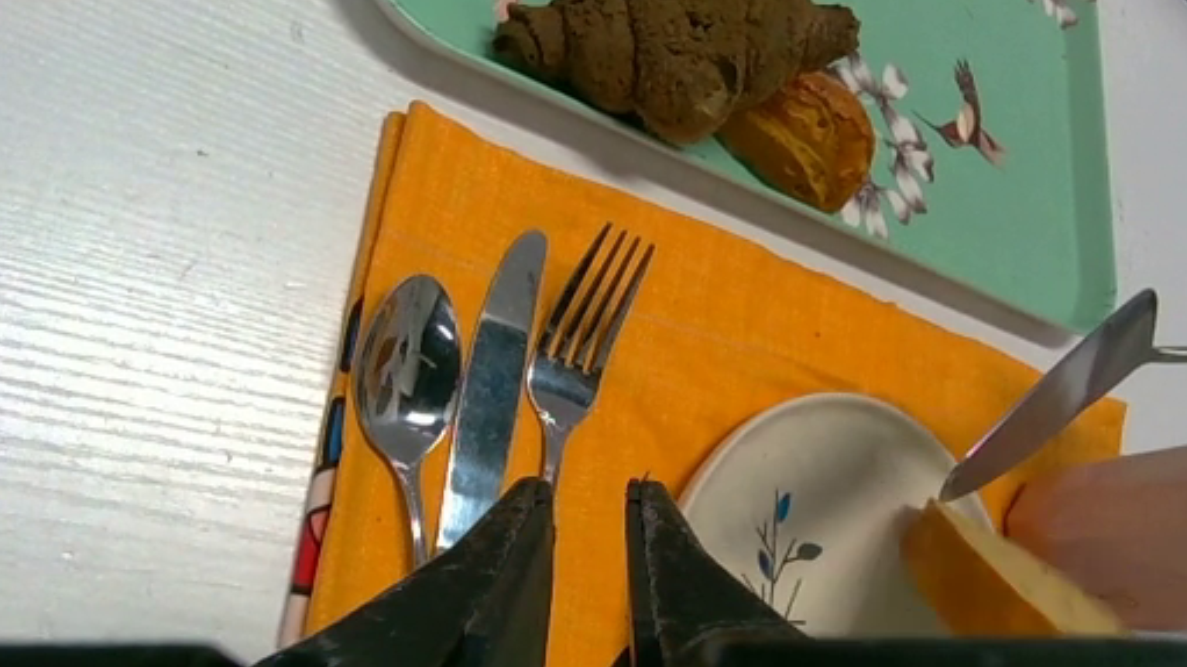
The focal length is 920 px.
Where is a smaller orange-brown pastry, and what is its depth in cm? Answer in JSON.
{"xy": [807, 133], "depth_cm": 36.0}
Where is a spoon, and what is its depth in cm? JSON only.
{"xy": [407, 377], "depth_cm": 25.2}
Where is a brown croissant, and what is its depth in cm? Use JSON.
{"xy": [674, 29], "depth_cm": 29.8}
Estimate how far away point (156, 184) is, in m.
0.241
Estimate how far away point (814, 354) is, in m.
0.371
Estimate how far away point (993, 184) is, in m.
0.481
